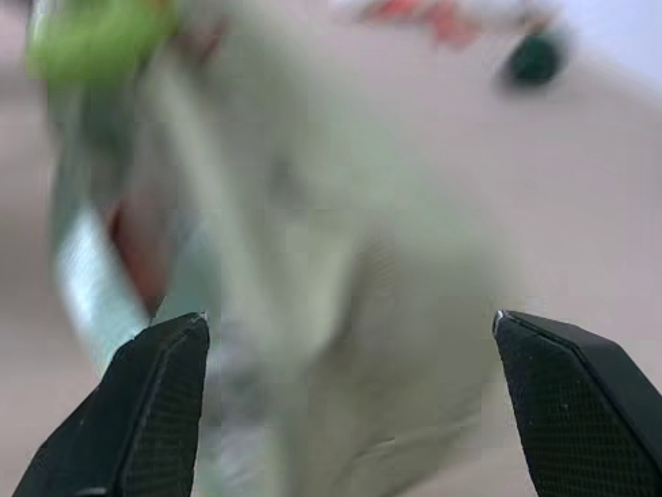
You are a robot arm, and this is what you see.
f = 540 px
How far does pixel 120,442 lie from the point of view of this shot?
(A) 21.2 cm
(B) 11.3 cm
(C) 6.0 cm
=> C
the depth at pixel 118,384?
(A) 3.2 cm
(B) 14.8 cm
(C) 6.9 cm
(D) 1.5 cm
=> C
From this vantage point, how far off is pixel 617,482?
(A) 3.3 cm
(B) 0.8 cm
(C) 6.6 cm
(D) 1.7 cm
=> C
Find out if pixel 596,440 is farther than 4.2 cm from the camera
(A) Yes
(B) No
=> A
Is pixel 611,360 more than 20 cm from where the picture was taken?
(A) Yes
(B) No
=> B
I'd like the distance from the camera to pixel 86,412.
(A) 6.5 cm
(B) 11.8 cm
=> A
